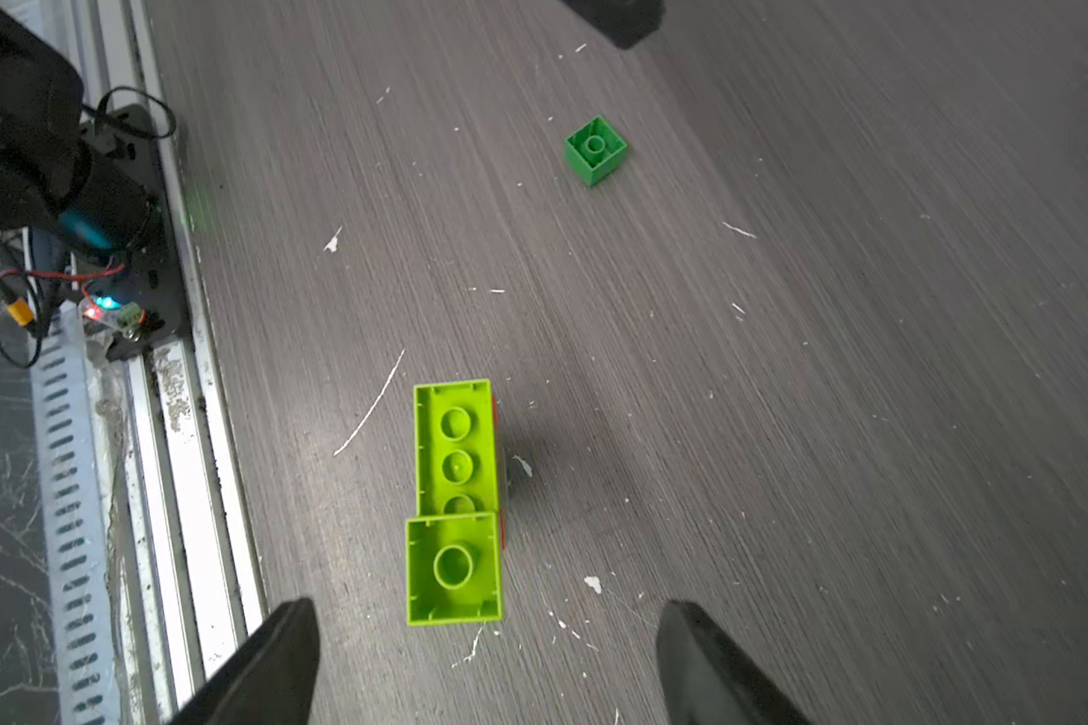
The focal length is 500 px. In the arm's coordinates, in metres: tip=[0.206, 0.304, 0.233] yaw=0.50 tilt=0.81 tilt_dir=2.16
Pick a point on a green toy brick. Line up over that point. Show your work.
Green toy brick: pixel (456, 579)
Spot straight below the gripper: (530, 560)
Error right in the picture ≈ -0.022 m
Error up in the picture ≈ 0.002 m
Picture right, in the arm's axes = (cos(yaw), sin(yaw)) = (cos(0.50), sin(0.50)) = (0.878, 0.479)
Picture up, in the arm's axes = (-sin(yaw), cos(yaw)) = (-0.479, 0.878)
Move = error right · picture right + error up · picture up = -0.022 · (0.878, 0.479) + 0.002 · (-0.479, 0.878) = (-0.020, -0.009) m
New position = tip + move = (0.206, 0.304) + (-0.020, -0.009) = (0.186, 0.295) m
Length of the move = √((-0.020)² + (-0.009)²) = 0.022 m
Already lined up (within 0.02 m)? 0.022 ≥ 0.02, so no
